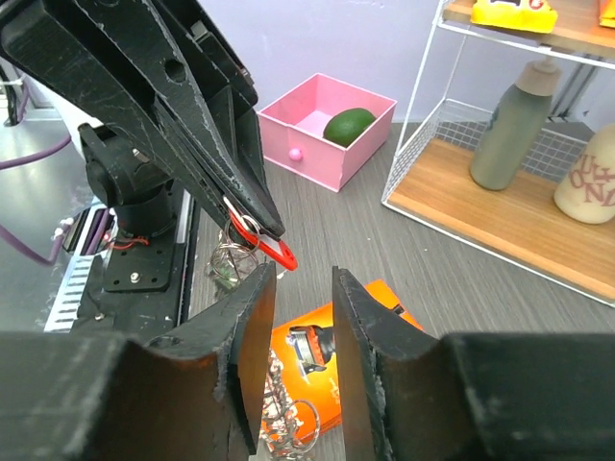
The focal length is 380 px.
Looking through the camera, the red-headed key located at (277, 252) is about 17.3 cm away.
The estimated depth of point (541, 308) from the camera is 42.6 cm.
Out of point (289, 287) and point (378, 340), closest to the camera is point (378, 340).
